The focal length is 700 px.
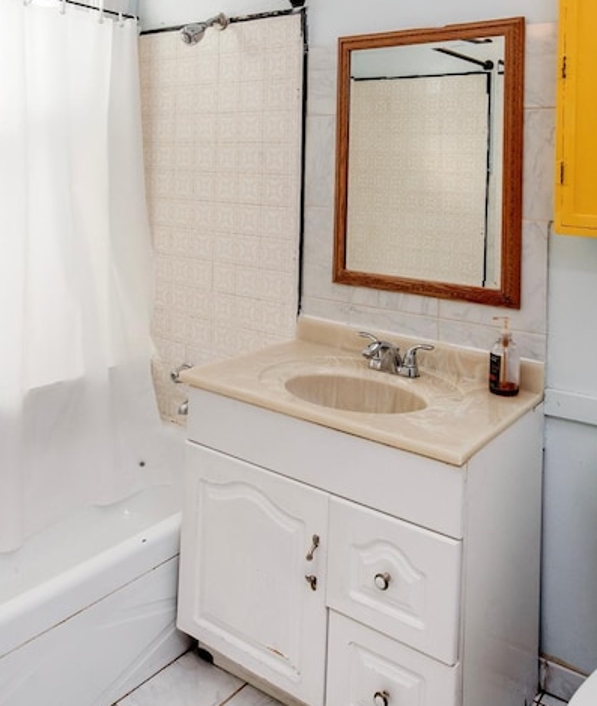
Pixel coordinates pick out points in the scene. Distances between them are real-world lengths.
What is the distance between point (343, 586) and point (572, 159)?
105 cm

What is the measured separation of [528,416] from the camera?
5.58 feet

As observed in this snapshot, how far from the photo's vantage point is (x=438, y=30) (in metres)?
1.78

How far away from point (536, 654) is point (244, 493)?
33.3 inches

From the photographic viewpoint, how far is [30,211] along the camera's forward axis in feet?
6.50

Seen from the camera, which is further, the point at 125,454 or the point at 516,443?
the point at 125,454

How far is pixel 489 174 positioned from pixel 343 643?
1167 mm

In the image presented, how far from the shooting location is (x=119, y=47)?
213 cm

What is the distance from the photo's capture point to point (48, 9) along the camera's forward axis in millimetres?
1912

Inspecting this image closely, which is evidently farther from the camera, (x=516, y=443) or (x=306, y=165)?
(x=306, y=165)

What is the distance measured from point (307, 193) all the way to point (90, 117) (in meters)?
0.72

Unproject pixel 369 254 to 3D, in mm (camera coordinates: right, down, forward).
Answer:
(202, -287, 2010)

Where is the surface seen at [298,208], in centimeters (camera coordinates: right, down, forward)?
(0, -45, 213)

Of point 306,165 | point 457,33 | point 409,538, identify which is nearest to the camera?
point 409,538

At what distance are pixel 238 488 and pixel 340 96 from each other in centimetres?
113

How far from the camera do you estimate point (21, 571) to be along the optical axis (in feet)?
6.94

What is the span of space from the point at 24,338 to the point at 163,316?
2.02 feet

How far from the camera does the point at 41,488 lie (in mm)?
2141

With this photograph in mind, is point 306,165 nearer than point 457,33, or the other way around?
point 457,33

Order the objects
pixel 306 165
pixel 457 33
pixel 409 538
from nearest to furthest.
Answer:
1. pixel 409 538
2. pixel 457 33
3. pixel 306 165

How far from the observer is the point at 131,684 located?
1856 mm

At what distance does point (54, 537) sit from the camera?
7.34ft

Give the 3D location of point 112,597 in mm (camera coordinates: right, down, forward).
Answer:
(-460, 594, 1753)
